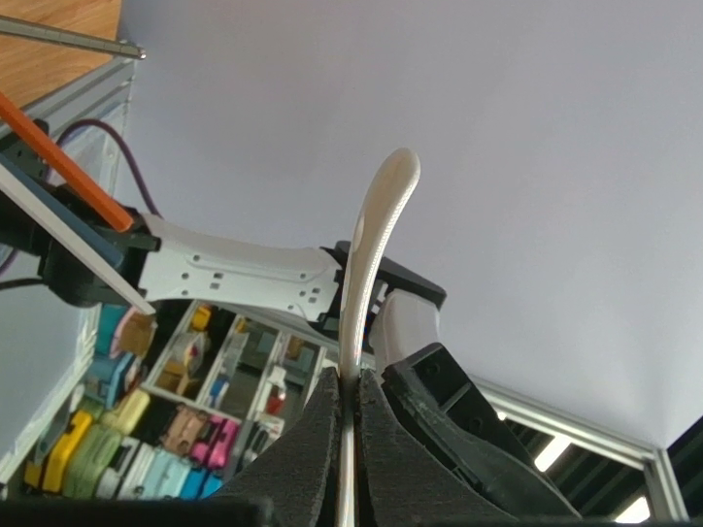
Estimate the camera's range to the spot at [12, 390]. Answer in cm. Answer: Close to 76.0 cm.
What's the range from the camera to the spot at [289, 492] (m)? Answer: The depth is 0.074 m.
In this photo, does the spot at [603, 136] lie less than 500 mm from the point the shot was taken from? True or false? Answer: False
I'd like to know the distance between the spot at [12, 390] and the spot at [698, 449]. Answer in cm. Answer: My estimate is 241.9 cm.
